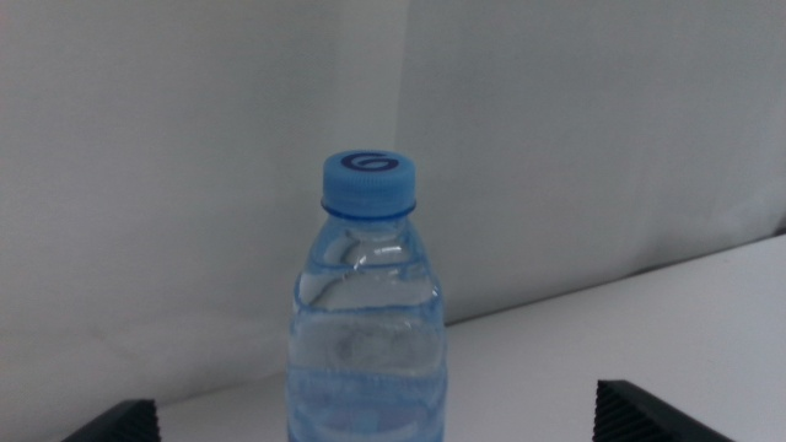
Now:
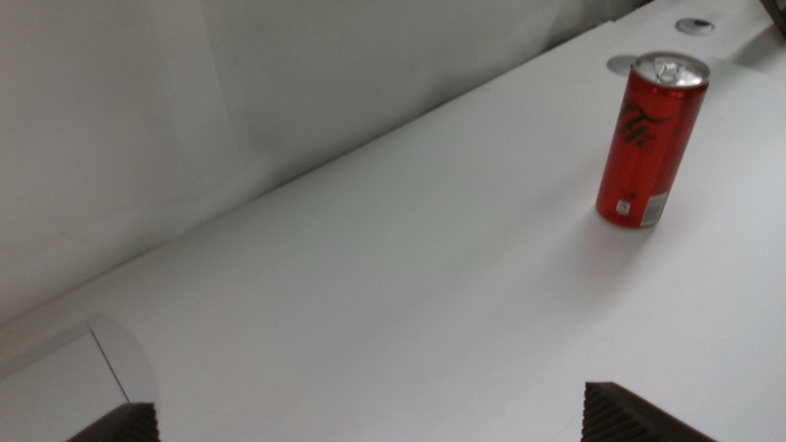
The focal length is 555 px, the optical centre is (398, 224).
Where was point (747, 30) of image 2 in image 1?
out of view
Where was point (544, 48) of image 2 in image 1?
[777, 231]
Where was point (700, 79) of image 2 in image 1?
out of view
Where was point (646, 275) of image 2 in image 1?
out of view
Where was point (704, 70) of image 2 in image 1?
out of view
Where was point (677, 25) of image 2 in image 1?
out of view
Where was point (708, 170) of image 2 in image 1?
out of view
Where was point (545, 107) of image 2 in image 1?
out of view
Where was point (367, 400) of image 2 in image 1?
out of view
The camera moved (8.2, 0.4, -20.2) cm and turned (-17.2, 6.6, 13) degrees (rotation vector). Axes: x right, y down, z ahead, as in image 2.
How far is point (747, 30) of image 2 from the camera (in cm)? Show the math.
In image 1: out of view, so can't triangulate
Depth ≈ 73.7 cm
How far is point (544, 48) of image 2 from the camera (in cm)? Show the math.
In image 1: (777, 231)
Lens distortion: small
With the camera's turn undone = (777, 231) rotated by (17.2, -6.6, -13) degrees = (684, -13)
Parallax in x = 684 - 544 = 140 px
Pixels from centre = 684 - 398 = 286 px
Depth = (focal length · move right - pixels from centre · move ahead) / parallax = (555 · 8.2 - 286 · (-20.2)) / 140 = (4551 - (-5777.2)) / 140 = 10328.2 / 140 = 73.8 cm
